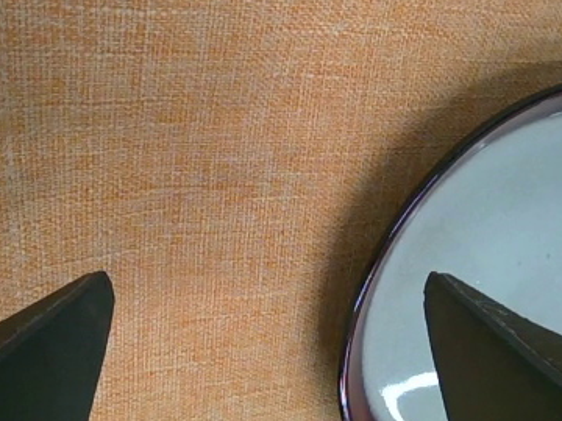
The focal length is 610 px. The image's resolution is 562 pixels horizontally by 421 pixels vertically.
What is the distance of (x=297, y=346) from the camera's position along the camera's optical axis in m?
0.24

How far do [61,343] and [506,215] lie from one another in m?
0.19

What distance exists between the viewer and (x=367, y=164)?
21.9cm

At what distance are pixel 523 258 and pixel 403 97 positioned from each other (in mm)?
97

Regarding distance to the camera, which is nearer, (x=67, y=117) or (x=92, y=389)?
(x=92, y=389)

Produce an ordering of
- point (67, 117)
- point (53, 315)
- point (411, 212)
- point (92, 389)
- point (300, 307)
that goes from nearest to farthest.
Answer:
point (53, 315)
point (92, 389)
point (67, 117)
point (411, 212)
point (300, 307)

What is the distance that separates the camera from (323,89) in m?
0.20

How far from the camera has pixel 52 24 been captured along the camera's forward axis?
15.4cm

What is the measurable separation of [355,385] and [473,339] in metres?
0.14

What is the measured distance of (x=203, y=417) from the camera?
231 mm

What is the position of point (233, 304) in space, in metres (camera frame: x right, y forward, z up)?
(-0.017, 0.218, -0.034)

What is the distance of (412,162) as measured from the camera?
227mm

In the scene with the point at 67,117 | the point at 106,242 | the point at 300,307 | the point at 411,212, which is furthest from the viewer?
the point at 300,307

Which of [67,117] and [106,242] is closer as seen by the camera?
[67,117]

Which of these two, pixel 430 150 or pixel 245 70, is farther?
pixel 430 150

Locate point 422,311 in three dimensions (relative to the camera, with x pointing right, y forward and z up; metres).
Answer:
(0.058, 0.250, -0.041)

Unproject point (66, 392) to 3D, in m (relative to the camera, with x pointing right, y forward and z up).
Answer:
(-0.042, 0.117, -0.035)

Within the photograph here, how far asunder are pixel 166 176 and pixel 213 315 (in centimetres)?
5.6

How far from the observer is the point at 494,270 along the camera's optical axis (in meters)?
0.26

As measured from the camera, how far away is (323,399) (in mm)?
252

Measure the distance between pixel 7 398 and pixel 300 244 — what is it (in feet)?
0.45

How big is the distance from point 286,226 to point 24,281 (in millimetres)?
87

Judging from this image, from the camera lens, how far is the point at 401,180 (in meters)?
0.23
